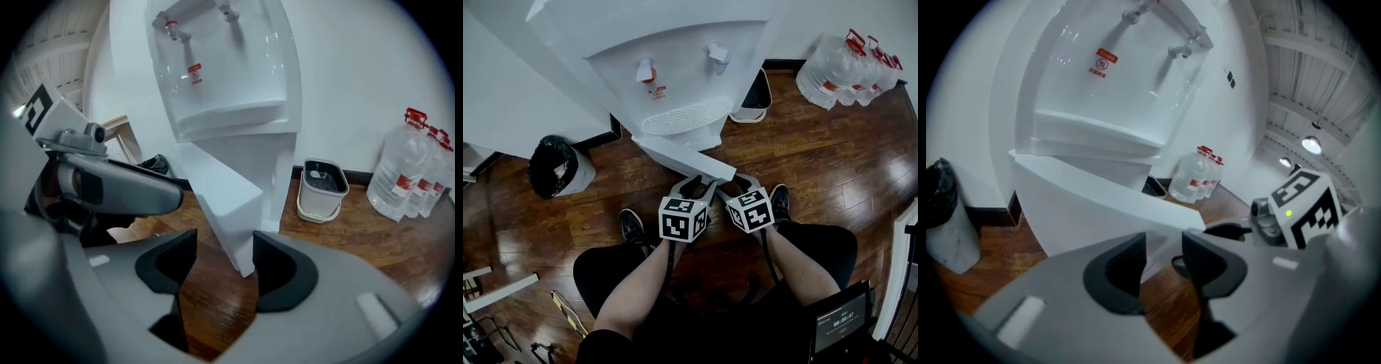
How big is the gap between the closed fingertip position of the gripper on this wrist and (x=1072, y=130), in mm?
156

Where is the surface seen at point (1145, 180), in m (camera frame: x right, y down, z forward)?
(-0.032, 0.001, 0.320)

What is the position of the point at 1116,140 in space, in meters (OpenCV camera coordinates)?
(-0.057, -0.055, 0.142)

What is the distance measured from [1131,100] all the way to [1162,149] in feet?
0.39

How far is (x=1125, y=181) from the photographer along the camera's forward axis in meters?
0.26

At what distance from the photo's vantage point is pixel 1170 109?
8.11 inches

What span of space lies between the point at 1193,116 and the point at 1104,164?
0.86 meters

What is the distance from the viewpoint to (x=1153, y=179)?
0.66 meters

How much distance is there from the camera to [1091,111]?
13.5 centimetres

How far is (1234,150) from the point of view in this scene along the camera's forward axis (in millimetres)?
1742

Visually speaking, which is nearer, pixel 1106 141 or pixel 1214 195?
pixel 1106 141

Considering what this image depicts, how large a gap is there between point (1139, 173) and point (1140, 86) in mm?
202

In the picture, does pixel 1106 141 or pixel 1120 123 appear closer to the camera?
pixel 1106 141

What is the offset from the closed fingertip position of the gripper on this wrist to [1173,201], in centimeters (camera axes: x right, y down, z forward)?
(13.7, 12.3, 74.4)

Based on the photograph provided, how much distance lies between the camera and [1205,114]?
82.7 cm

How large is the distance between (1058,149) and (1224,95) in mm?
1413

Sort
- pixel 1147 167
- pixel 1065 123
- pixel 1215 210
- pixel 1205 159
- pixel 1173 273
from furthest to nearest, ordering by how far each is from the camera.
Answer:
pixel 1215 210 > pixel 1205 159 > pixel 1173 273 > pixel 1147 167 > pixel 1065 123

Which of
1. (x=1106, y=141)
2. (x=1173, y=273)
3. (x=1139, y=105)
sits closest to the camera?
(x=1106, y=141)

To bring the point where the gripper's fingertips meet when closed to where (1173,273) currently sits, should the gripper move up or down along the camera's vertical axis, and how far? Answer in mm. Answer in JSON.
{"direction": "down", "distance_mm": 355}

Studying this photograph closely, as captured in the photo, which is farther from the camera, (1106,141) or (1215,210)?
(1215,210)

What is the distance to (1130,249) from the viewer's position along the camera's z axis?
0.228ft

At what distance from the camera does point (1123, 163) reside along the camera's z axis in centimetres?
21.4

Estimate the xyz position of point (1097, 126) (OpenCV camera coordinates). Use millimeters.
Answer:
(-70, -65, 112)

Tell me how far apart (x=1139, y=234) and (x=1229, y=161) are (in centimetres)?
225.1

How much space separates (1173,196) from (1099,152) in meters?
0.81

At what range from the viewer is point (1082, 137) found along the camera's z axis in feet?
0.37

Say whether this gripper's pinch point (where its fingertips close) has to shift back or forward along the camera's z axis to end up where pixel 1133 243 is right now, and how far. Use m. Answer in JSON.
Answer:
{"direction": "back", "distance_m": 0.034}
